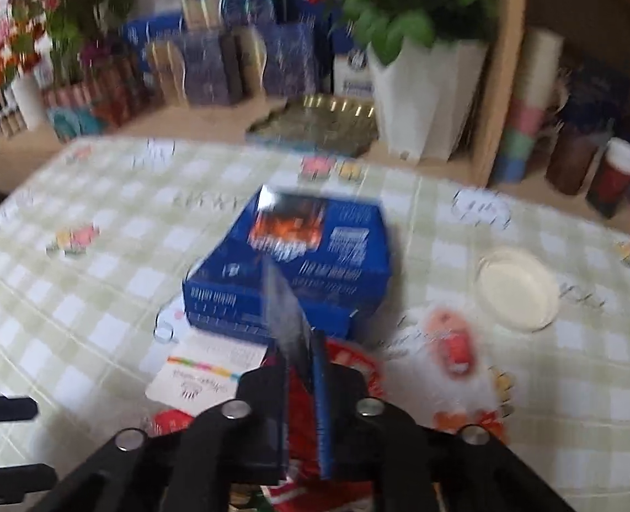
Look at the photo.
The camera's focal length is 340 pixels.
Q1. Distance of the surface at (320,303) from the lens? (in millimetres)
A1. 198 mm.

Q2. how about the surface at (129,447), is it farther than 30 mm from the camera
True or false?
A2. True.

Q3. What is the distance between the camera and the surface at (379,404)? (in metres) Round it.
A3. 0.08 m.

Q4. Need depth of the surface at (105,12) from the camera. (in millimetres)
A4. 680 mm.

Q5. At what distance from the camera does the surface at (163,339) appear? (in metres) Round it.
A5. 0.25 m.

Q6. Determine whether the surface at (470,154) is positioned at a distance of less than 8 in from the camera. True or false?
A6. False.

